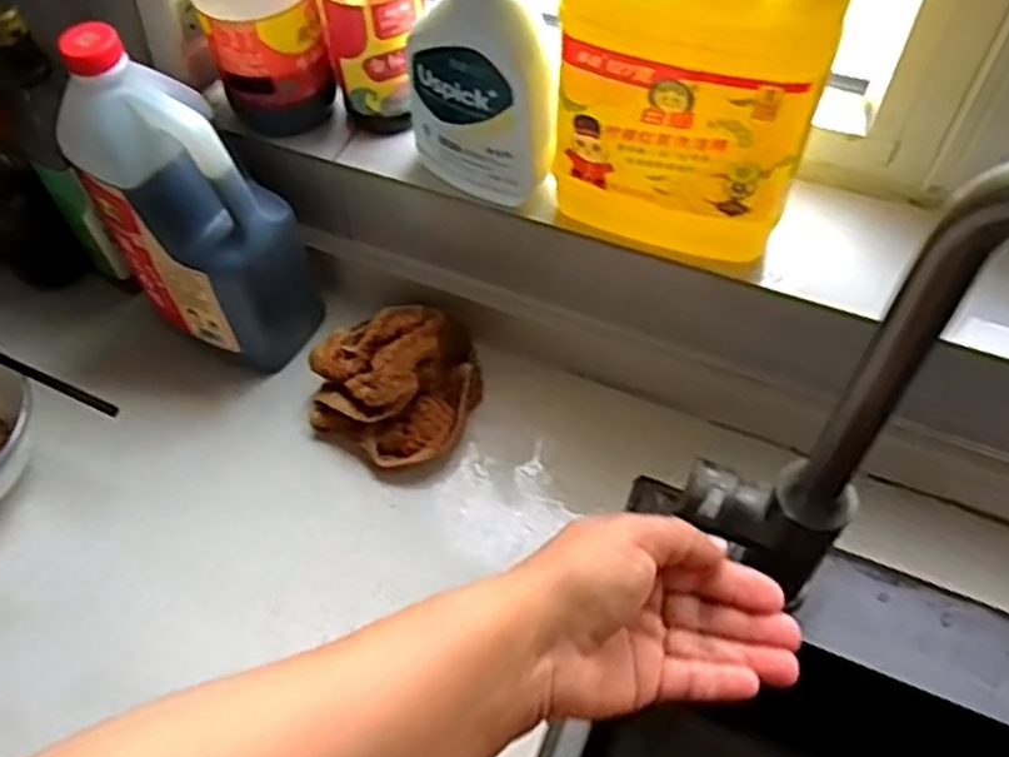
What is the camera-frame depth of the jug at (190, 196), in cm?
62.5
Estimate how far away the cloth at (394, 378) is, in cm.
63.2
